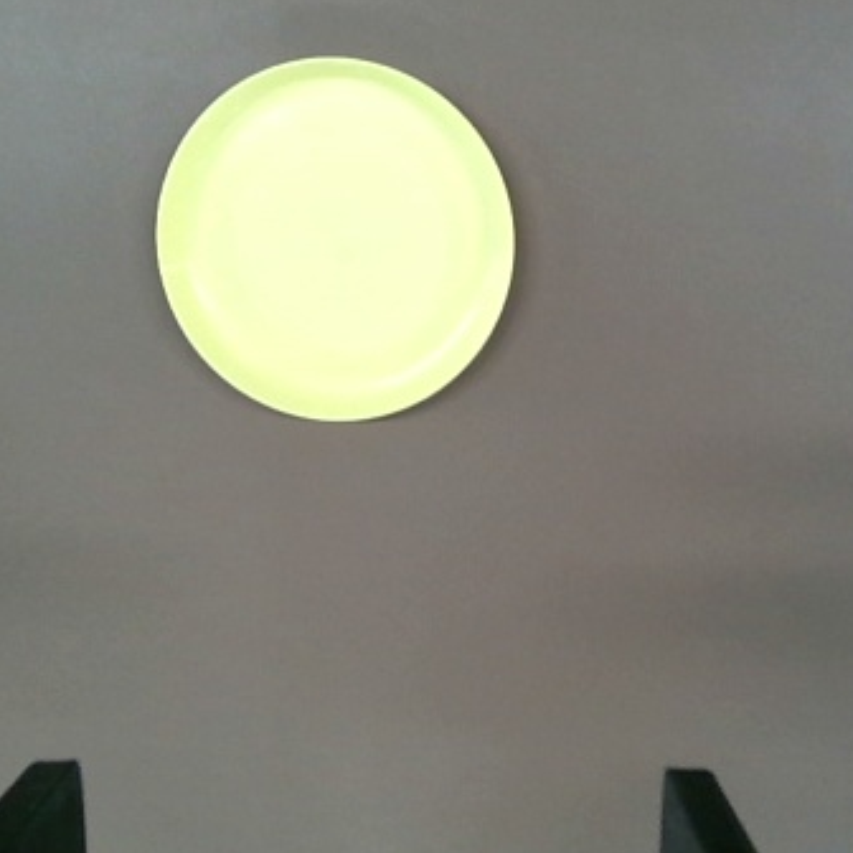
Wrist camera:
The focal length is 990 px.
Q1. Which ways, and how much each, should the gripper shift so its fingertips land on the yellow plate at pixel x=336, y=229, in inches?
A1. Left by 1.7 in, then up by 4.9 in, then forward by 14.4 in

